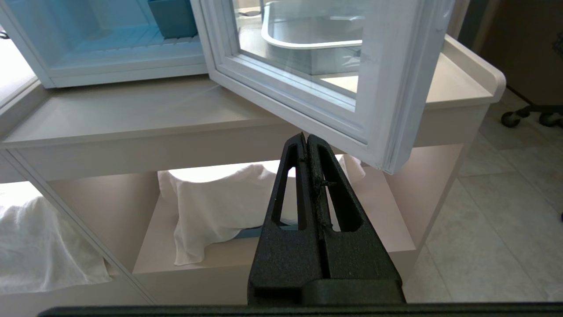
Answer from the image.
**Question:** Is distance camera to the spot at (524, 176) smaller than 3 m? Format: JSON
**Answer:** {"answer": true}

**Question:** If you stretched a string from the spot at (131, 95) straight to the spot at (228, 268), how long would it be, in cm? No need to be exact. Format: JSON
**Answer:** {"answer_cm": 53}

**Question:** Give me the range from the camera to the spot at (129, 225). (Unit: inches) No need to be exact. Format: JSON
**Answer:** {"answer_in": 32}

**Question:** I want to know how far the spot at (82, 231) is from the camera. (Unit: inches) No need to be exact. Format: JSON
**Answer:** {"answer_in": 26}

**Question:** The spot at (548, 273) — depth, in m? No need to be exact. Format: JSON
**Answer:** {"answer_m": 1.15}

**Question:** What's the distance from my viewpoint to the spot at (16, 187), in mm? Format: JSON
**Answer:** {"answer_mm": 809}

